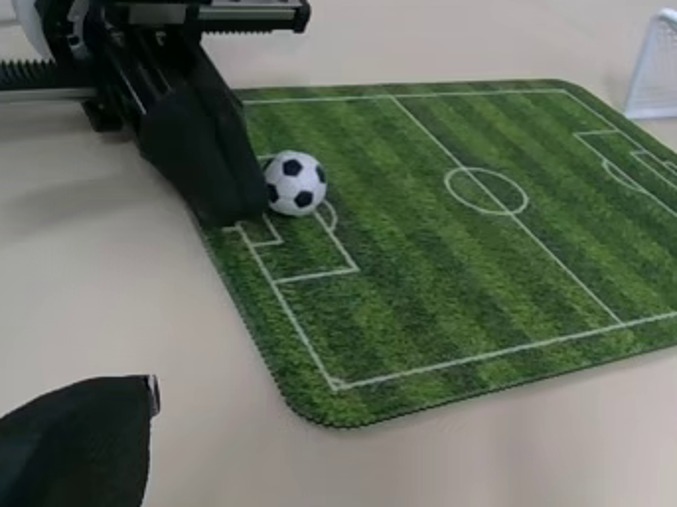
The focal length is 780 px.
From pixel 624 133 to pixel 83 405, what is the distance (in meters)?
0.35

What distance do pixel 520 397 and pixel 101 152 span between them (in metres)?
0.18

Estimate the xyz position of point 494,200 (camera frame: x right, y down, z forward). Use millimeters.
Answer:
(61, -20, 305)

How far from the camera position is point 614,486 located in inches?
7.45

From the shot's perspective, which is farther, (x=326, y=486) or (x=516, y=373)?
(x=516, y=373)

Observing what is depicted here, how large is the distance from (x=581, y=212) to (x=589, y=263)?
0.123 feet

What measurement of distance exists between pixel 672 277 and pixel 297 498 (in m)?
0.17

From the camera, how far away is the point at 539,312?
0.810 ft

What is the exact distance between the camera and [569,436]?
0.20 m

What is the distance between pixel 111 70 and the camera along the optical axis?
0.865ft

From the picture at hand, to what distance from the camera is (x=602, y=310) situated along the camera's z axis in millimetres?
251

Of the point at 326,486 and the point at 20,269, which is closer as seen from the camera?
the point at 326,486

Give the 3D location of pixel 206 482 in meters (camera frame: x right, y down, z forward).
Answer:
(-0.030, 0.053, 0.178)

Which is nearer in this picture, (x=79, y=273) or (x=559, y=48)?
(x=79, y=273)

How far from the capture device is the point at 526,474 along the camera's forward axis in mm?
190

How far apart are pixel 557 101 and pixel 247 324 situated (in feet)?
0.79

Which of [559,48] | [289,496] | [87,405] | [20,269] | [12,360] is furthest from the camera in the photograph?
[559,48]

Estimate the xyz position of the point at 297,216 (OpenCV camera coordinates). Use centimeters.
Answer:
(-1.4, -1.2, 27.6)

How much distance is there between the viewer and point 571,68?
449 millimetres

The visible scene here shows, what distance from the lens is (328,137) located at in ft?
1.08

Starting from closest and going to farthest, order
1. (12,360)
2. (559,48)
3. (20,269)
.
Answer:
1. (12,360)
2. (20,269)
3. (559,48)

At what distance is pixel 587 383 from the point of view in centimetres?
22.1

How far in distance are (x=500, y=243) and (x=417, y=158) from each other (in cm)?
6.4
